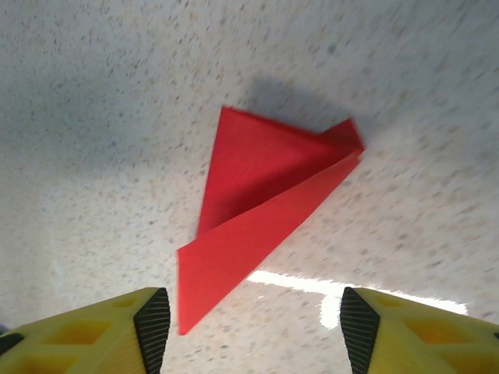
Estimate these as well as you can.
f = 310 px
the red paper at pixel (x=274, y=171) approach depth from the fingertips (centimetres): 8.8
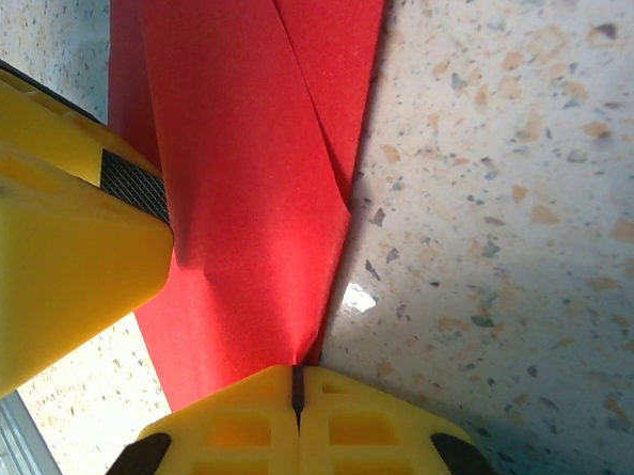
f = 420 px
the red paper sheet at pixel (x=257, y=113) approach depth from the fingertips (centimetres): 2.0
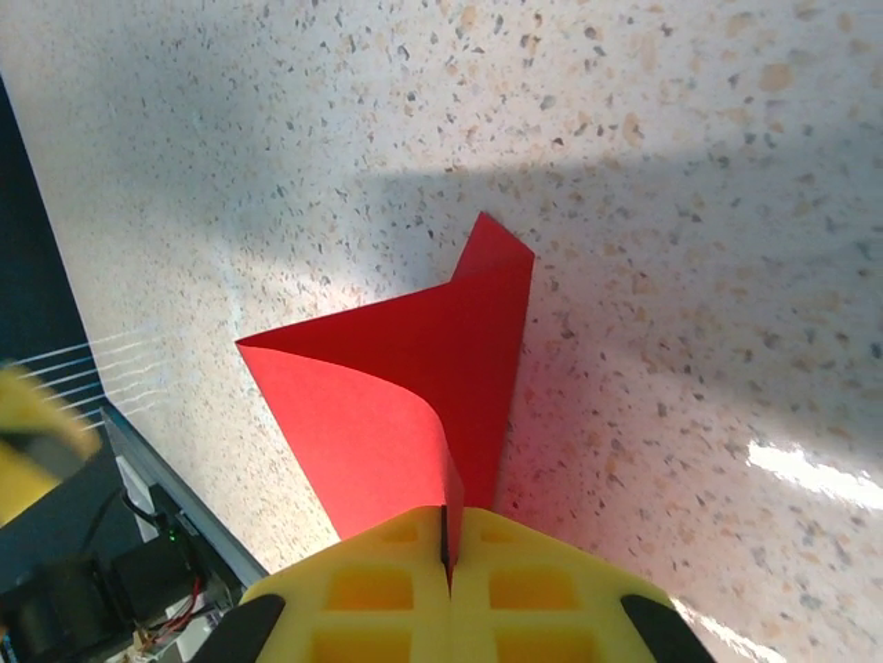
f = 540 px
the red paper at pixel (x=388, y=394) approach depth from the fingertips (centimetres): 2.9
